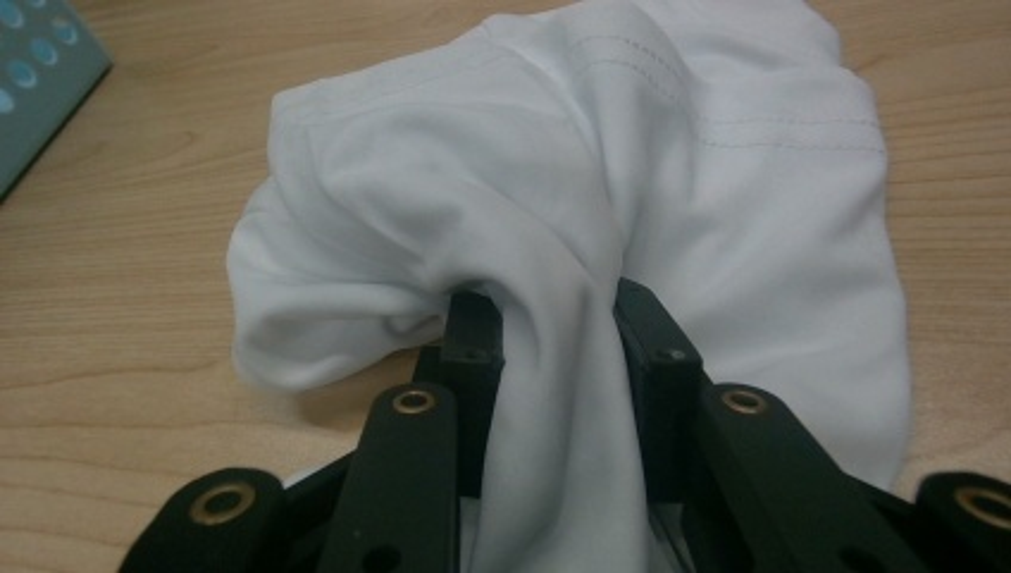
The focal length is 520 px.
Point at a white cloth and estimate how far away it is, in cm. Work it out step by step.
Location: (637, 139)
Opposite edges: (236, 331), (890, 254)
Span in pixels = √((890 - 236)² + (331 - 254)²) = 659 px
Real span ≈ 12.3 cm
Distance from the camera = focal length × real span / span in pixels = 520 × 12.3 / 659 = 9.7 cm
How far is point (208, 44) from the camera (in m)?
0.23
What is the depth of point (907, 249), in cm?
11.1
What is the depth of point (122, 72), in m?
0.23
